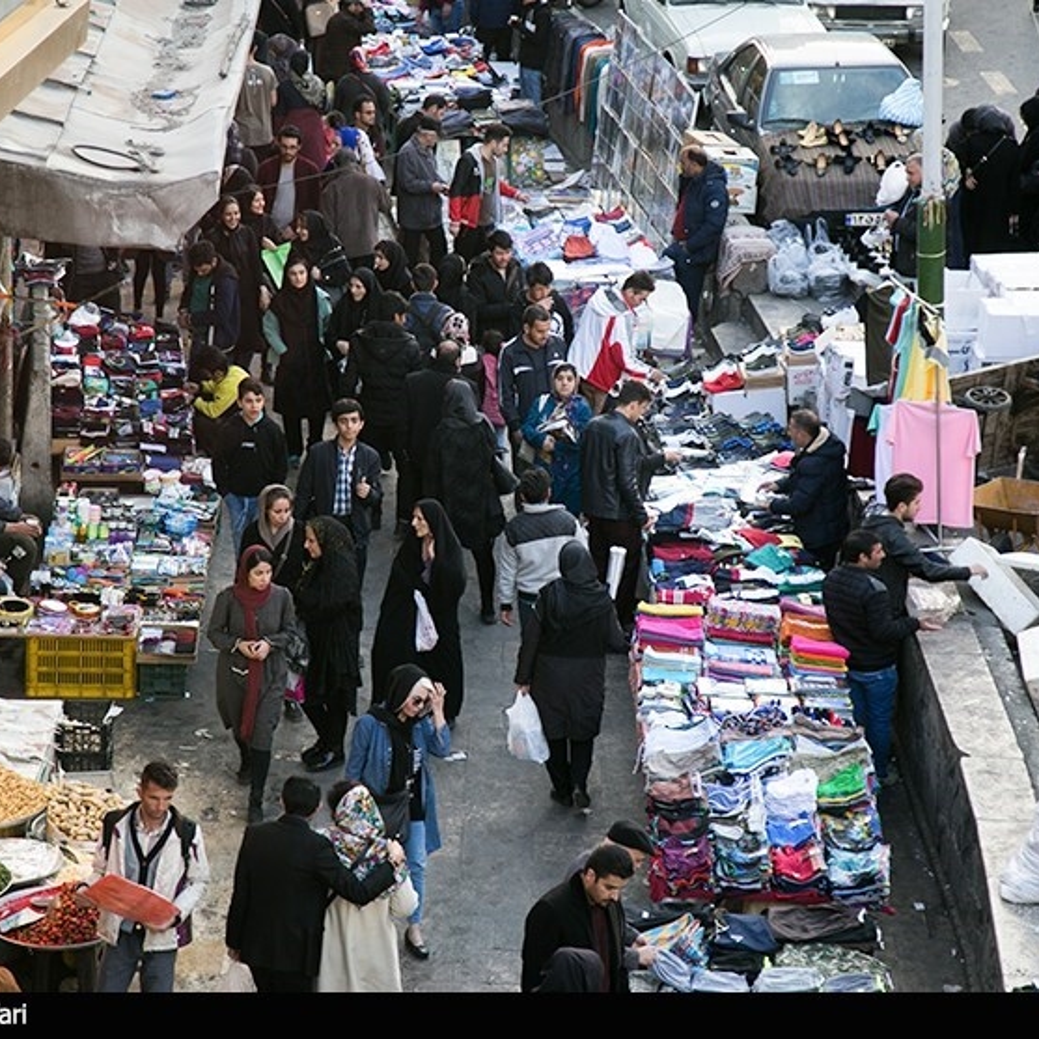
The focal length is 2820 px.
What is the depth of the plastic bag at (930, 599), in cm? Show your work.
Opposite edges: (906, 602), (961, 602)
Physical span ~ 30.5 cm
Span in pixels = 961 - 906 = 55 px
Depth = focal length * physical span / span in pixels = 2820 * 30.5 / 55 = 1563.8 cm
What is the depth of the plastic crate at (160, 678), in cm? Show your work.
Opposite edges: (137, 681), (188, 681)
Physical span ~ 29.7 cm
Span in pixels = 188 - 137 = 51 px
Depth = focal length * physical span / span in pixels = 2820 * 29.7 / 51 = 1642.2 cm
